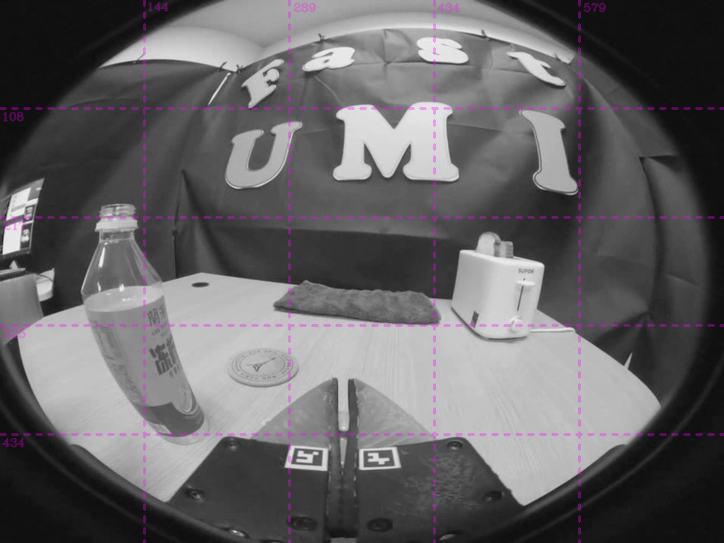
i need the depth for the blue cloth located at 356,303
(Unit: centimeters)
about 52.2 cm
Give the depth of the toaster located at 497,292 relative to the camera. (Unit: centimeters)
about 37.5 cm
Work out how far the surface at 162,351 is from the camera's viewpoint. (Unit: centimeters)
about 10.5 cm
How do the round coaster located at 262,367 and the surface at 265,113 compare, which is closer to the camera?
the round coaster located at 262,367
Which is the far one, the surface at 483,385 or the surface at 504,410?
the surface at 483,385
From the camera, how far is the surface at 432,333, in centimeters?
about 42.1 cm
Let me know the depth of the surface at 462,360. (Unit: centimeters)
about 31.7 cm
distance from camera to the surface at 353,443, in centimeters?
about 7.3 cm
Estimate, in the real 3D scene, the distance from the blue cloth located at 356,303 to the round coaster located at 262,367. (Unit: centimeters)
about 29.4 cm
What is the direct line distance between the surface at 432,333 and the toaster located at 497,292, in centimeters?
about 14.6 cm
